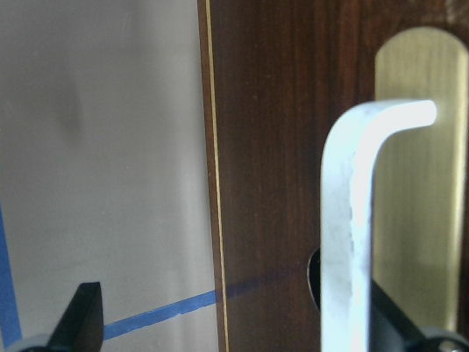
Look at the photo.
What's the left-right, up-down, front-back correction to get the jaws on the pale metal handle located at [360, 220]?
1.3 in right, 1.6 in up and 1.7 in back
